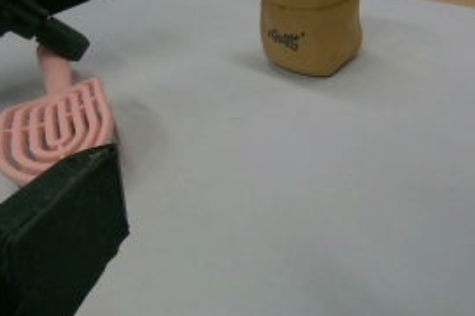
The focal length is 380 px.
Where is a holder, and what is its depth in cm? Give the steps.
Location: (311, 11)
Edges: (262, 14), (358, 14)
Span in pixels = 358 − 262 = 96 px
True span ≈ 7.5 cm
Distance from the camera = focal length × true span ÷ span in pixels = 380 × 7.5 ÷ 96 = 29.7 cm
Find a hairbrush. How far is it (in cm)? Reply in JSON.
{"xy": [55, 127], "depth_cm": 26.1}
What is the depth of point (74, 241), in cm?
7.1
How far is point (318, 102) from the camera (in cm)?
28.2
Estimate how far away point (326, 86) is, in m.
0.30
